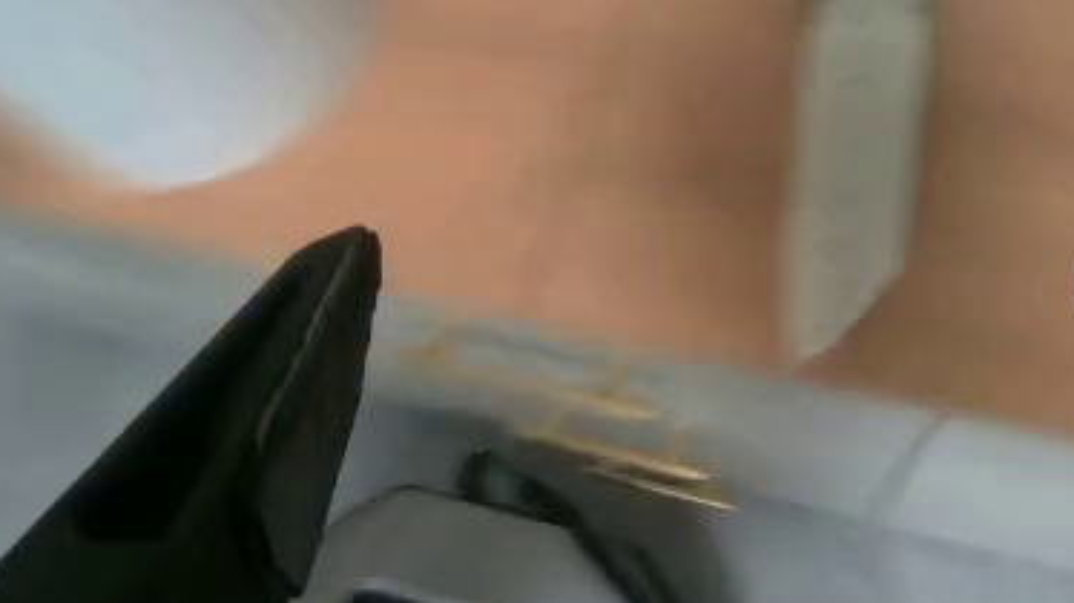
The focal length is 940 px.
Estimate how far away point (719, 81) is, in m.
0.361
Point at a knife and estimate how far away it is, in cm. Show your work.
Pixel: (862, 142)
Edges: (801, 55), (930, 70)
Size in the image = sqrt((930 - 801)^2 + (70 - 55)^2) = 130 px
Physical size ≈ 4.8 cm
Distance from the camera = focal length * physical size / size in the image = 940 * 4.8 / 130 = 34.7 cm
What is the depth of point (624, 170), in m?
0.356
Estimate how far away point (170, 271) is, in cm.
37.9
